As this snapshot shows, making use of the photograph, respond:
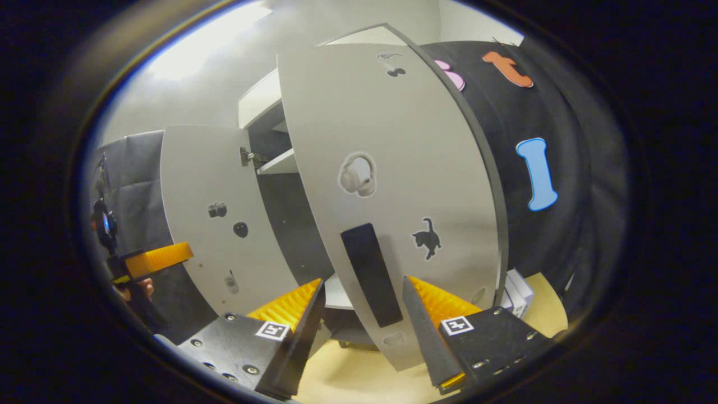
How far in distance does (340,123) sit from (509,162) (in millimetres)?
586

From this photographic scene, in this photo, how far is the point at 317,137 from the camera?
187 mm

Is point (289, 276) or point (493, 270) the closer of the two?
point (493, 270)

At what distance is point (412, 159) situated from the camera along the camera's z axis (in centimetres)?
20.9

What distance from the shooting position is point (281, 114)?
1.361 feet

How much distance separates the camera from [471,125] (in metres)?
0.217

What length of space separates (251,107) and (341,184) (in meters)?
0.466

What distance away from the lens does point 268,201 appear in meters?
0.453

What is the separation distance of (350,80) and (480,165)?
236mm

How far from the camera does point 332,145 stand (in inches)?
7.52

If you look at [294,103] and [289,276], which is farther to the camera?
[289,276]

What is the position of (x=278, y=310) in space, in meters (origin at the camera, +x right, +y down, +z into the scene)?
(-0.053, 0.077, 0.091)

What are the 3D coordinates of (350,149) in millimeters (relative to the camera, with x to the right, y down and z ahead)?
(-11, -73, 195)

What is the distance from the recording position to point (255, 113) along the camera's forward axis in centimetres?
37.7

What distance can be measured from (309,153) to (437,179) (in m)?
0.160

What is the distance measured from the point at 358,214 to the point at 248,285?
0.329m

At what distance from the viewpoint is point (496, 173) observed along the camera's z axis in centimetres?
21.8

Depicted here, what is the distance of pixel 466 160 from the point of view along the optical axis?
0.728 ft

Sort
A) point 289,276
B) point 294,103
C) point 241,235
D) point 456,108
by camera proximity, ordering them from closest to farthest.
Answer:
point 294,103 < point 456,108 < point 241,235 < point 289,276

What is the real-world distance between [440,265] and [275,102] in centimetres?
52.8

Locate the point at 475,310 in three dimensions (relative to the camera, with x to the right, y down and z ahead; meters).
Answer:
(0.071, 0.073, 0.076)

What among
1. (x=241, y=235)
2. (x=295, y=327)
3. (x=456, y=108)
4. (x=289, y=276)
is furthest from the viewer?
(x=289, y=276)

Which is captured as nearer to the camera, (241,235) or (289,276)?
(241,235)
